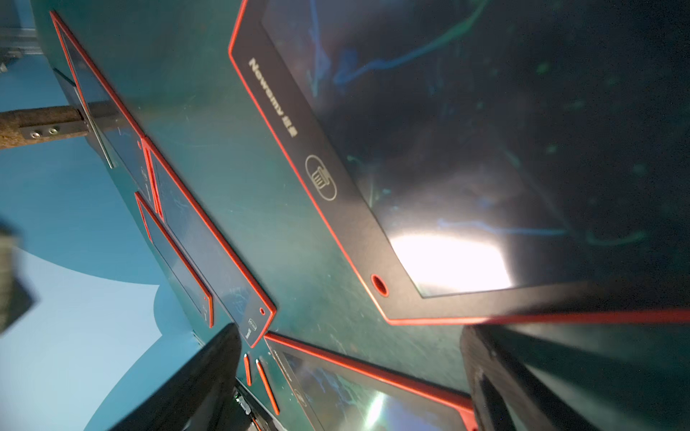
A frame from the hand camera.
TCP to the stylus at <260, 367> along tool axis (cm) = 13.7
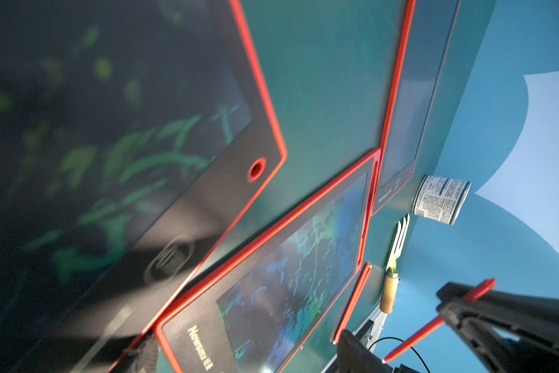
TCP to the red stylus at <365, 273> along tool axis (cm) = 17.2
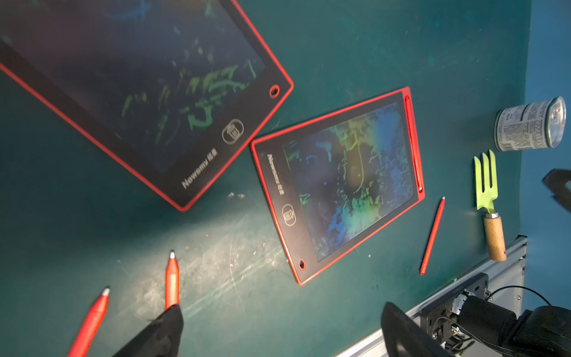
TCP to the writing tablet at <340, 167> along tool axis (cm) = 14.3
